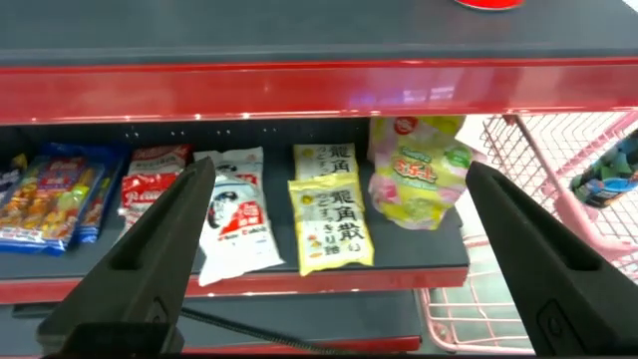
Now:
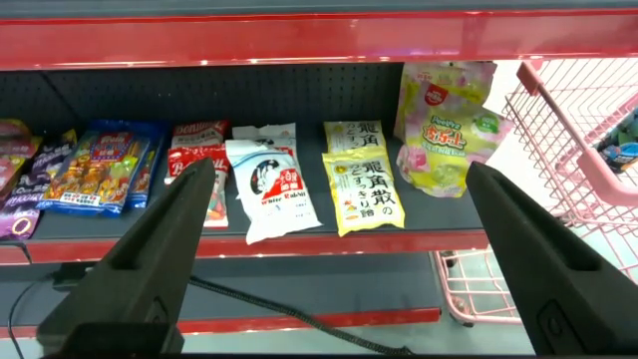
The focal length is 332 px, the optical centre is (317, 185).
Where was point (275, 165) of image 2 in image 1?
[233, 197]
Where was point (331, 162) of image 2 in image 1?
[298, 190]
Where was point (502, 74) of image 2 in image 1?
hidden
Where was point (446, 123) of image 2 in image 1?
[415, 155]
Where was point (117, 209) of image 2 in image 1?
[61, 246]
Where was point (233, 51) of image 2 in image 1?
[129, 106]
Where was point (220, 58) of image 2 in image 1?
[115, 114]
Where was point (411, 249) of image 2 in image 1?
[383, 288]
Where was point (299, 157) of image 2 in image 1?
[264, 184]
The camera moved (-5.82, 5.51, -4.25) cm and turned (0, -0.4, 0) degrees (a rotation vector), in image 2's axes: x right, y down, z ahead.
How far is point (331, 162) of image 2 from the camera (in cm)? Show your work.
Same point in image 1: (298, 190)
Lens distortion: small
Without the rotation = (298, 190) rotated by (0, 0.4, 0) degrees = (300, 190)
Shift in x = 300 - 331 = -31 px
Pixels from centre = 300 - 317 = -17 px
Depth = (focal length * move right - pixels from centre * move ahead) / shift = (332 * (-5.82) - (-17) * (-4.25)) / (-31) = (-1932.24 - 72.25) / (-31) = -2004.49 / (-31) = 64.7 cm
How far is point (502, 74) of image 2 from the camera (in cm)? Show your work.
Same point in image 1: hidden, so can't triangulate
Depth: about 60.0 cm
